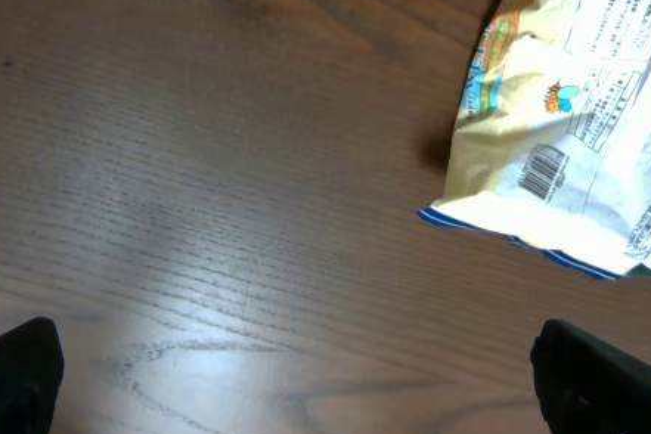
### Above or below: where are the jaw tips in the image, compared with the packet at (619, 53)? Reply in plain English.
The jaw tips appear below the packet at (619, 53) in the image.

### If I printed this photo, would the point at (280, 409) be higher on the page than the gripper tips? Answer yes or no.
No.

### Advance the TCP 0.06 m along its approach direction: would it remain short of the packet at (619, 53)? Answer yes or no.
yes

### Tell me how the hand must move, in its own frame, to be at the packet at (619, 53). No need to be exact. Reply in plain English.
In the end effector's own frame, reaching the packet at (619, 53) takes a move of 14 cm to the right, 3 cm up and 14 cm forward.

